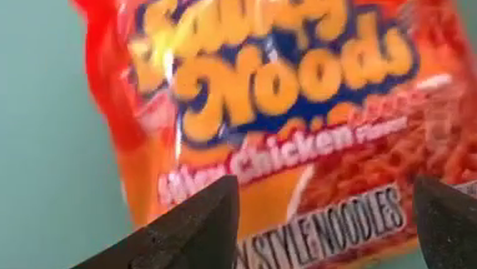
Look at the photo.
<question>Determine the vertical component, in the gripper camera image, of the packet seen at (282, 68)'s offset from the gripper's pointing line. (Unit: cm) Reply in plain English.</question>
<answer>Should be 3.0 cm up.</answer>
<question>L/R offset to the packet from the tips? (Unit: cm) Reply in plain English.</question>
<answer>1.2 cm left, approximately.</answer>
<question>how far forward must the claw go to be level with the packet
(Unit: cm) Reply in plain English.</question>
<answer>1.7 cm.</answer>
